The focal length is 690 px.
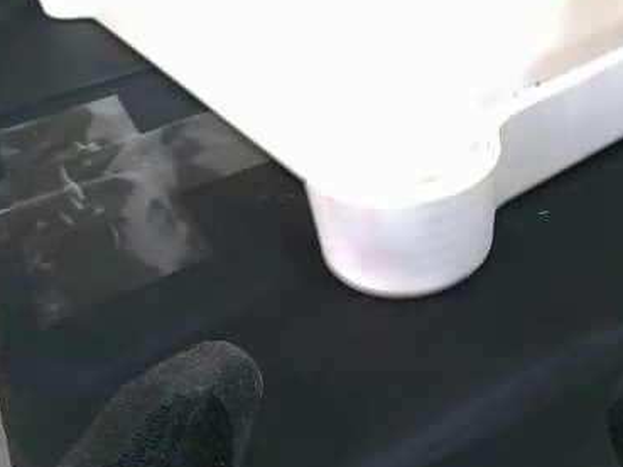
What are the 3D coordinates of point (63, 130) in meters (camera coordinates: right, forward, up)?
(-0.107, 0.316, 0.045)

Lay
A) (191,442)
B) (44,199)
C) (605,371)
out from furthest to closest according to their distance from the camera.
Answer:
1. (44,199)
2. (605,371)
3. (191,442)

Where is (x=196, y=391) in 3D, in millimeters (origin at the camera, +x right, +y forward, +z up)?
(-13, 79, -18)

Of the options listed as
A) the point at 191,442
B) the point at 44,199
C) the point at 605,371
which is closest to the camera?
the point at 191,442

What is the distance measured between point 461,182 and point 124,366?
0.10m

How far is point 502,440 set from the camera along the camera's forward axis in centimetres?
16.3

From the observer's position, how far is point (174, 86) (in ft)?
1.10

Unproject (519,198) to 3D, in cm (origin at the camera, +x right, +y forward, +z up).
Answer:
(6.8, 21.9, 1.2)

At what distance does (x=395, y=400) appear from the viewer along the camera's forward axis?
167 mm

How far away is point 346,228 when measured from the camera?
18.7cm

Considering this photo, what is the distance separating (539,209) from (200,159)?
0.431 ft

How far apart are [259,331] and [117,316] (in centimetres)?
4.3

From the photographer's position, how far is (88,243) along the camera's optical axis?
0.784ft

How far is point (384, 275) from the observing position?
19.2 centimetres

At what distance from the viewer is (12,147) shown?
0.31 metres

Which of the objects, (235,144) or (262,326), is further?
(235,144)

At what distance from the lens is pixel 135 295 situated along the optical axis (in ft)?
0.69

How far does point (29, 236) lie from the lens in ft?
0.82

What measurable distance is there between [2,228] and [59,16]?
217 mm

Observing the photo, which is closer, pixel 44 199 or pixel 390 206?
pixel 390 206

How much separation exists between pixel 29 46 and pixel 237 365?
0.36m

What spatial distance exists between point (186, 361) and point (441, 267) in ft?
0.36

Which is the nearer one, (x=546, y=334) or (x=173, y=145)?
(x=546, y=334)
